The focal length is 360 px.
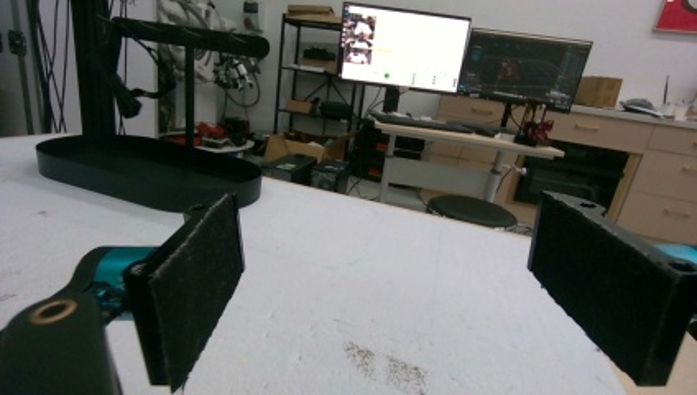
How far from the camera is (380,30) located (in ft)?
5.600

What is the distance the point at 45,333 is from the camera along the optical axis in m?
0.050

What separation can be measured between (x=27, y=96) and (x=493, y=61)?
231.9 centimetres

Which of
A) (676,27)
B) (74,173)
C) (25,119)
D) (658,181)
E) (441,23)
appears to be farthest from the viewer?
(676,27)

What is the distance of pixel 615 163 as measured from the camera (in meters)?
2.326

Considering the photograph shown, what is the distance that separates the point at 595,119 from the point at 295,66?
2.334 metres

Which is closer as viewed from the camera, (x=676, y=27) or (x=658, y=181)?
(x=658, y=181)

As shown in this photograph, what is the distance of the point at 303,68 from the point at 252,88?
0.581m

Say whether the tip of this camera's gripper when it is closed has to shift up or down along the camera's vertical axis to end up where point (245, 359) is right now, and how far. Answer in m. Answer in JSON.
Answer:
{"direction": "down", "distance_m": 0.086}

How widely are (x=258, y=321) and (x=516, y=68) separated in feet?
6.114

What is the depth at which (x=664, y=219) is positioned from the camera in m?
2.254

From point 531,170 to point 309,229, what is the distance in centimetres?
249.6

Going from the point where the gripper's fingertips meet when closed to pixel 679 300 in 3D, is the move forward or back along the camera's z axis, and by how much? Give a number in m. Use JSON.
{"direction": "back", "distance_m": 0.051}

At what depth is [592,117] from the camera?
2251 mm

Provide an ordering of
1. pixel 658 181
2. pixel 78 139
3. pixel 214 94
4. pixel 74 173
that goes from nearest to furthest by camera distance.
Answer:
pixel 74 173, pixel 78 139, pixel 658 181, pixel 214 94

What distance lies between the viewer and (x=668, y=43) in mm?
2463

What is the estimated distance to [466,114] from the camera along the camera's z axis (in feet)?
8.088

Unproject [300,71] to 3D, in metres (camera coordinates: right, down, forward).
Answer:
(-0.431, -1.121, 3.196)

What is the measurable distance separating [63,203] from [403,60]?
163.6cm

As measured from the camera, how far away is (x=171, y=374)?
2.52 inches

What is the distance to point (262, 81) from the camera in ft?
11.132

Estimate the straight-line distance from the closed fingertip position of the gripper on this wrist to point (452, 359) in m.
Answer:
0.158

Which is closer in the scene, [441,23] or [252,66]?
[441,23]

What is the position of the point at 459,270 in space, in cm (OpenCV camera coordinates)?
(10.6, 7.0, 33.9)

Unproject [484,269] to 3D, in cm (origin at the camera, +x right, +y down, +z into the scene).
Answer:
(13.4, 7.1, 35.0)

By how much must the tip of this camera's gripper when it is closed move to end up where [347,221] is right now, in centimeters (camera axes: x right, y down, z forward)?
(-0.9, 2.2, 30.6)

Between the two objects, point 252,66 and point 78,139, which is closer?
point 78,139
